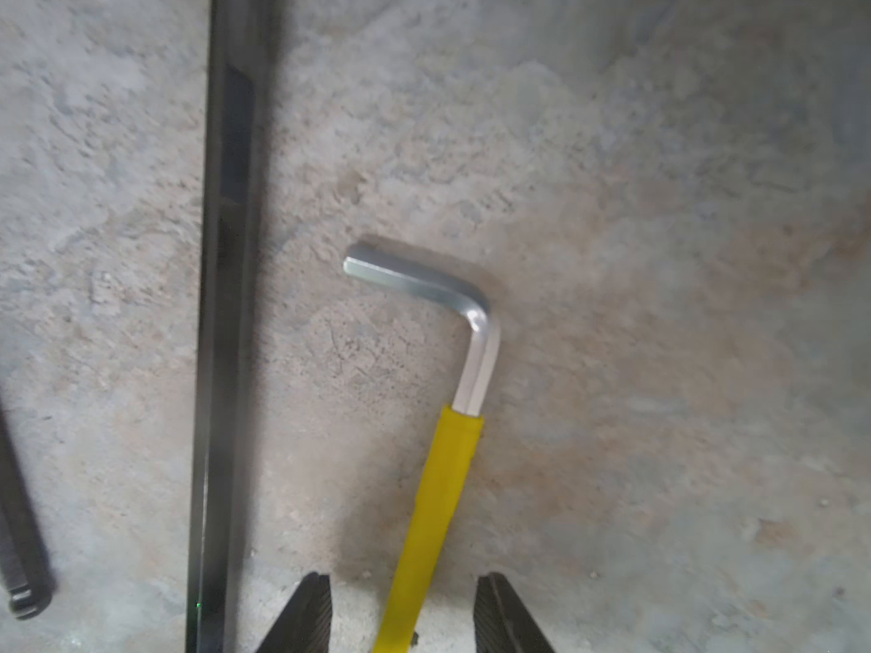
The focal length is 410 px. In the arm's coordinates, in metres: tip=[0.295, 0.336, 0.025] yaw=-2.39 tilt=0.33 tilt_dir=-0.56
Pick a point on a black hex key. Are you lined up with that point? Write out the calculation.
Black hex key: at (224, 348)
Going straight down, the gripper lands at: (408, 579)
Offset right in the picture ≈ -0.041 m
Offset up in the picture ≈ 0.051 m
Picture right, in the arm's axes = (cos(yaw), sin(yaw)) = (cos(-2.39), sin(-2.39)) = (-0.731, -0.683)
Picture up, in the arm's axes = (-sin(yaw), cos(yaw)) = (0.683, -0.731)
Move = offset right × picture right + offset up × picture up = -0.041 × (-0.731, -0.683) + 0.051 × (0.683, -0.731) = (0.065, -0.009) m
New position = tip + move = (0.295, 0.336) + (0.065, -0.009) = (0.360, 0.327) m
Length of the move = √(0.065² + (-0.009)²) = 0.066 m
Lined up (within 0.02 m)? 0.066 ≥ 0.02, so no
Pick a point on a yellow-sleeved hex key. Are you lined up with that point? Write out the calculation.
Yellow-sleeved hex key: at (443, 489)
Going straight down, the gripper lands at: (408, 579)
Offset right in the picture ≈ 0.008 m
Offset up in the picture ≈ 0.023 m
Picture right, in the arm's axes = (cos(yaw), sin(yaw)) = (cos(-2.39), sin(-2.39)) = (-0.731, -0.683)
Picture up, in the arm's axes = (-sin(yaw), cos(yaw)) = (0.683, -0.731)
Move = offset right × picture right + offset up × picture up = 0.008 × (-0.731, -0.683) + 0.023 × (0.683, -0.731) = (0.010, -0.022) m
New position = tip + move = (0.295, 0.336) + (0.010, -0.022) = (0.305, 0.314) m
Length of the move = √(0.010² + (-0.022)²) = 0.024 m
Lined up (within 0.02 m)? 0.024 ≥ 0.02, so no
